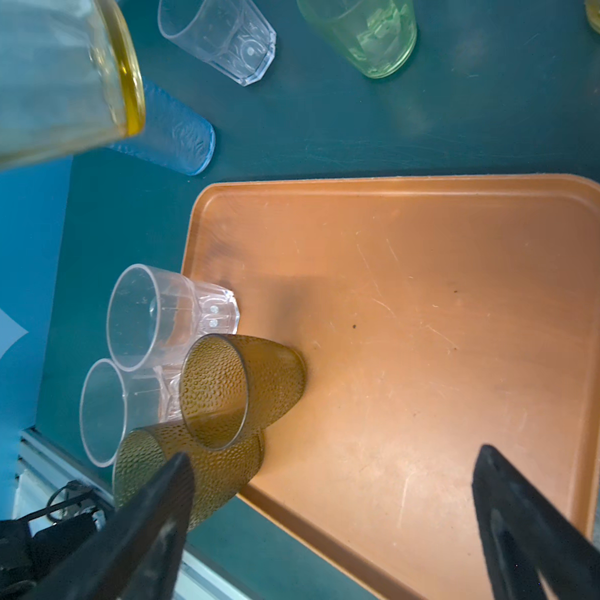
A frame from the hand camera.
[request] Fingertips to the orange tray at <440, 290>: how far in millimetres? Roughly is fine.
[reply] 169 millimetres
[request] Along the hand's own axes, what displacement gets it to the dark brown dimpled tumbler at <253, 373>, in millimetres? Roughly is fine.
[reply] left: 44 millimetres, down: 67 millimetres and forward: 110 millimetres
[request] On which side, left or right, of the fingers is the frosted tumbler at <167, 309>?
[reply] left
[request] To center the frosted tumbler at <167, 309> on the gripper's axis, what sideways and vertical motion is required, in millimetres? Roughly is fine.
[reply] left: 123 millimetres and down: 57 millimetres
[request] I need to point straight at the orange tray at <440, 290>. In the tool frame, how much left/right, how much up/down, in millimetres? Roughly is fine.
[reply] right: 83 millimetres and down: 28 millimetres
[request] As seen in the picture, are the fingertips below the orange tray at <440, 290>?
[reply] yes
